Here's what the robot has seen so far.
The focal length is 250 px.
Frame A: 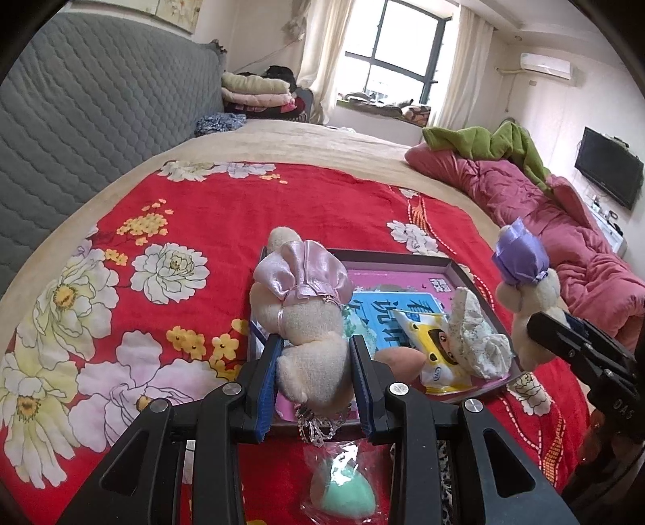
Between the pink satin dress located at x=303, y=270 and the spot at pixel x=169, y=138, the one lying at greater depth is the spot at pixel x=169, y=138.
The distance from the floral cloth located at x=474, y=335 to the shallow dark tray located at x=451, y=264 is 199 mm.
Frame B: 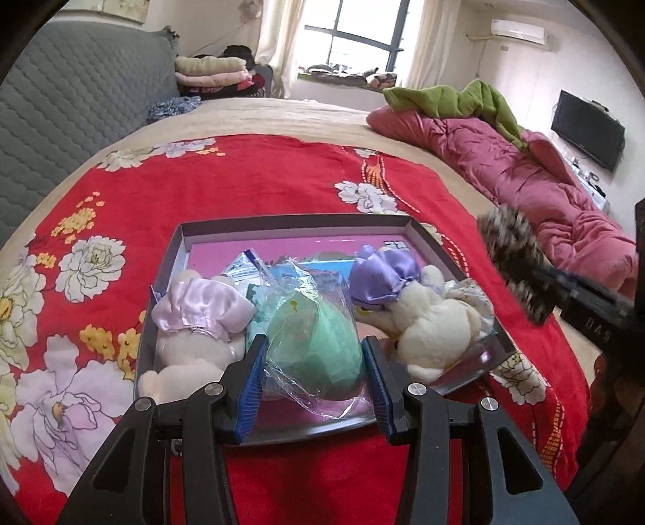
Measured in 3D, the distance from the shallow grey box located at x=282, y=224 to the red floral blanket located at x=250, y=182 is 146 mm.
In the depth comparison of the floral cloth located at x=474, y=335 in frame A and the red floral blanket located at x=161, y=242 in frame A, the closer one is the floral cloth.
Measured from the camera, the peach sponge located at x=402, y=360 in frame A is 202 mm away.
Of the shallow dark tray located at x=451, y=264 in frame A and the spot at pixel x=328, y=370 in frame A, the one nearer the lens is the spot at pixel x=328, y=370 in frame A.
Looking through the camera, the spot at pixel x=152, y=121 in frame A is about 594 mm away.
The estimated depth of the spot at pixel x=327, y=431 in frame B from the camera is 122 mm.
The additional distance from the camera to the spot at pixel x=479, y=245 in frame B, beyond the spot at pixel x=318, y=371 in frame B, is 274 mm.
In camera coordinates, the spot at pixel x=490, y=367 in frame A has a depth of 192 mm.
